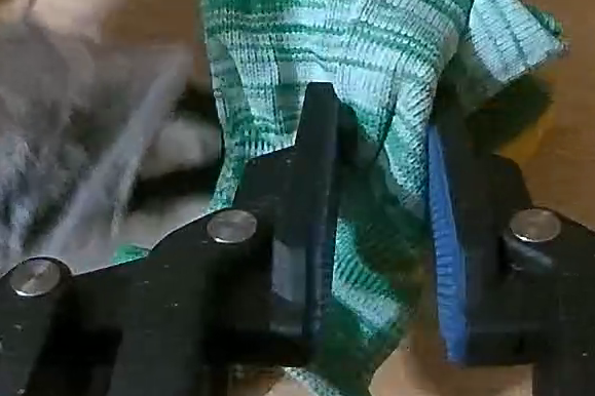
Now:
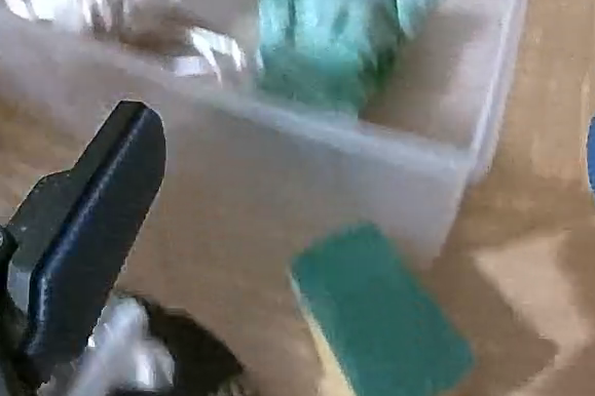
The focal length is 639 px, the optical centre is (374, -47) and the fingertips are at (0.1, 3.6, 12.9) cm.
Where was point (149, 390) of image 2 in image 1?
[197, 166]
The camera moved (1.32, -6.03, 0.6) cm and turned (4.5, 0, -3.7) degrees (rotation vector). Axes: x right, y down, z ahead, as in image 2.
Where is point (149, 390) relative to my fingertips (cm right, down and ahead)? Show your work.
Match in image 1: (197, 166)
Lens distortion: too large to triangulate
Estimated depth ≈ 14.2 cm
Right of the camera ≈ -6.4 cm
Down from the camera ≈ 12.5 cm
From the fingertips = (right, down, depth) - fingertips = (-6.4, 12.5, 14.2) - (0.1, 3.6, 12.9) = (-6.5, 8.9, 1.3) cm
Between the fingers? no
